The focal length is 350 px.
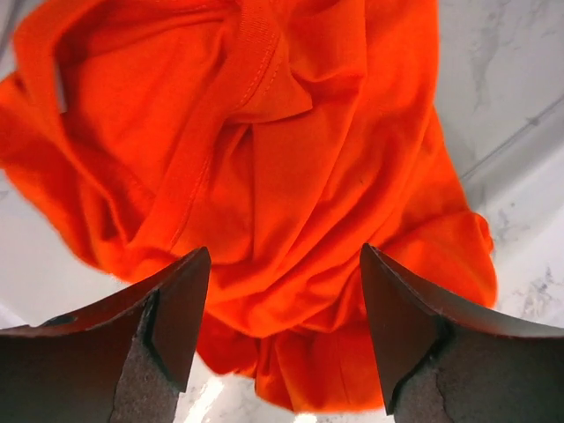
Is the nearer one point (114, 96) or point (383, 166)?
point (114, 96)

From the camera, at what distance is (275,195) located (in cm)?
17.2

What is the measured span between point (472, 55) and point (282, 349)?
0.228 m

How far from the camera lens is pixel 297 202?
174 mm

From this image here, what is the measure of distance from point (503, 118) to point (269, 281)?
0.196 m

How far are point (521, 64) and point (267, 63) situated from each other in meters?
0.182

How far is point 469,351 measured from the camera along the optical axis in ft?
0.202

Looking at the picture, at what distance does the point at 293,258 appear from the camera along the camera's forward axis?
0.610ft

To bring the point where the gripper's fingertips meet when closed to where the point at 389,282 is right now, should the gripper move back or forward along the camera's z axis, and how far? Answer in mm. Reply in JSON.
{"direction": "back", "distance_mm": 40}

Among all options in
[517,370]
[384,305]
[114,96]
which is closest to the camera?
[517,370]

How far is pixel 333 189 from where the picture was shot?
185 millimetres

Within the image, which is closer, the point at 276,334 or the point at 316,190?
the point at 316,190

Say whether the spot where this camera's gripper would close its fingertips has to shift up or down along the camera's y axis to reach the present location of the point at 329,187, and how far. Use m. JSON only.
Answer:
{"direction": "up", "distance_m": 0.032}

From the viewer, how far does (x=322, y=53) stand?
168mm

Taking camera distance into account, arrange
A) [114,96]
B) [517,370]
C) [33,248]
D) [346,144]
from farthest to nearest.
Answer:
[33,248], [346,144], [114,96], [517,370]

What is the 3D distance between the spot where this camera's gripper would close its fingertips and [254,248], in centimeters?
3.2

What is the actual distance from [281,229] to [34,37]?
134 millimetres

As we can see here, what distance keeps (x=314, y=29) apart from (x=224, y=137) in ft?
0.222

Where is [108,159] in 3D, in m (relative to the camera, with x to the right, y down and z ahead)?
(-0.088, -0.027, 0.169)

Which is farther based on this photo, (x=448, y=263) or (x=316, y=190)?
(x=448, y=263)

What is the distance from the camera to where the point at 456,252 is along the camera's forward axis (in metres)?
0.201

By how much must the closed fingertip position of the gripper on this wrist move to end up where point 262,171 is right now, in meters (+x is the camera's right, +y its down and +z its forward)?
(-0.010, -0.039, 0.019)

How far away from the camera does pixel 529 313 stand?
0.295 m

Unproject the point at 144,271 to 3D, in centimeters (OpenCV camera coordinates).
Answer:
(-7.5, 3.1, 18.1)

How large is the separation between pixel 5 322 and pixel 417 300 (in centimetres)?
28.0

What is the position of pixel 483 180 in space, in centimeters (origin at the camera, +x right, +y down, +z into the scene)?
(14.3, -2.4, 25.0)

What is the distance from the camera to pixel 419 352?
0.275 ft
